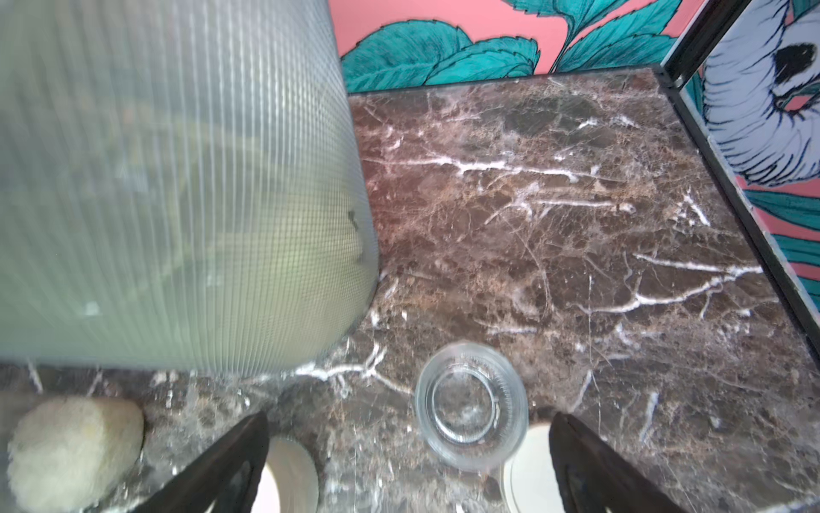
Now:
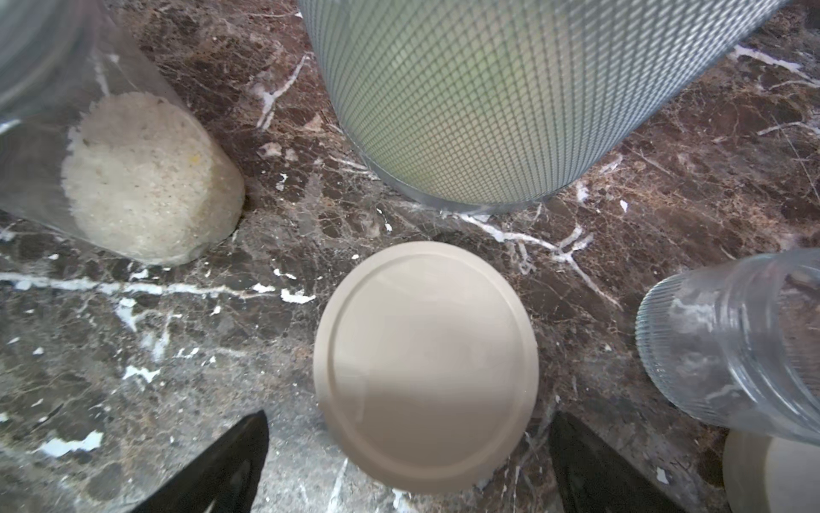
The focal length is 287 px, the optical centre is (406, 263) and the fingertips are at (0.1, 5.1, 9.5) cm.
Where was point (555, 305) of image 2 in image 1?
[369, 412]
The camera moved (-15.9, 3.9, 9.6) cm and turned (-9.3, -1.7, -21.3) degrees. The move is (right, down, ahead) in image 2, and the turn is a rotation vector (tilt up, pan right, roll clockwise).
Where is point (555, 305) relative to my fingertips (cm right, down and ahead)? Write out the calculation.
In image 1: (369, 412)
Lens distortion: small
Without the rotation = (369, 412) rotated by (9.3, 1.7, 21.3) degrees = (340, 337)
Disparity in x = 340 - 555 = -215 px
Pixels from centre = 340 - 406 = -66 px
Depth = (focal length · move right - pixels from centre · move ahead) / disparity = (287 · (-15.9) - (-66) · 9.6) / (-215) = (-4563.3 - (-633.6)) / (-215) = -3929.7 / (-215) = 18.3 cm
Right of the camera ≈ 9.6 cm
Down from the camera ≈ 2.5 cm
From the fingertips = (right, down, depth) - fingertips = (9.6, 2.5, 18.3) - (0.1, 5.1, 9.5) = (9.5, -2.6, 8.8) cm
Is that point where the fingertips would close? no
